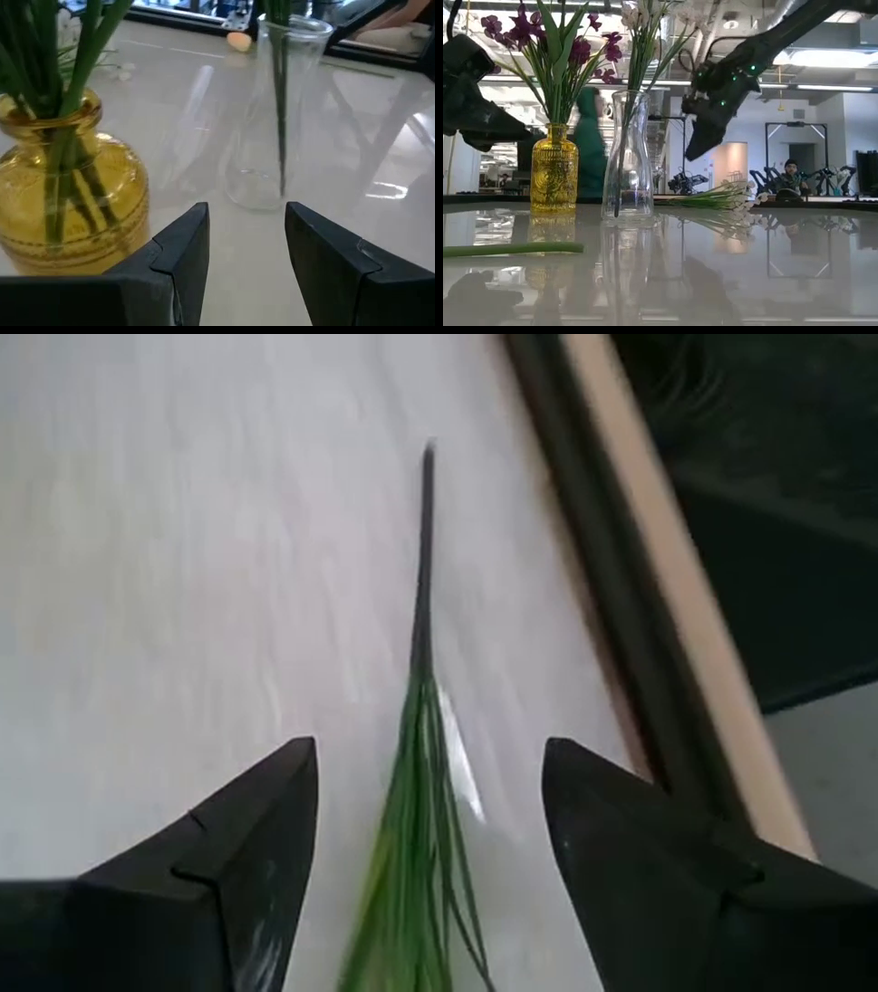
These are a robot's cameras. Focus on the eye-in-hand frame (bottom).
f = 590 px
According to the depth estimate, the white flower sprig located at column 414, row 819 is 21.4 centimeters from the camera.
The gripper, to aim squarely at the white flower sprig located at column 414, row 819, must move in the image down.
